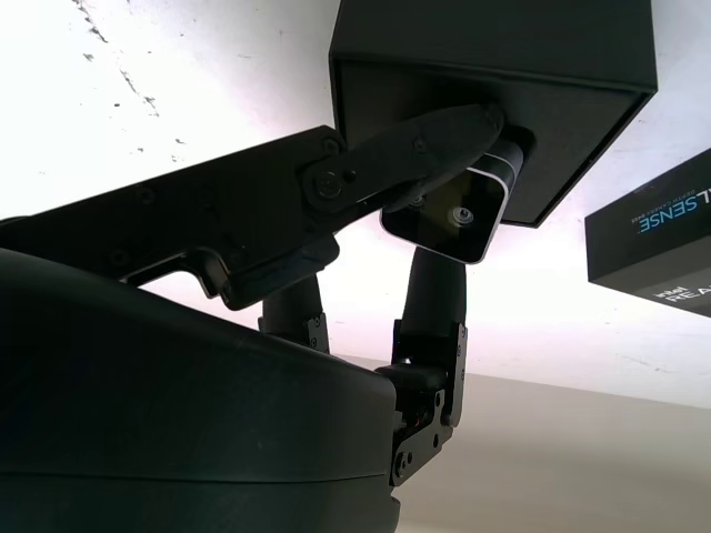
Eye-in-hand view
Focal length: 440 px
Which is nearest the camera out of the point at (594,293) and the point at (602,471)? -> The point at (594,293)
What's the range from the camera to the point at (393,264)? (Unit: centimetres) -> 34.8 cm
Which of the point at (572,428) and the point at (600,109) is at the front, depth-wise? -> The point at (600,109)
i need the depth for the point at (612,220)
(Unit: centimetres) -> 22.2 cm
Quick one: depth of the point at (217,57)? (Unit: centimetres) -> 17.6 cm
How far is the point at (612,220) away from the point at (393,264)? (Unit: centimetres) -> 16.5 cm
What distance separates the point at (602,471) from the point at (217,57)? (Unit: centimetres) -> 108.8 cm
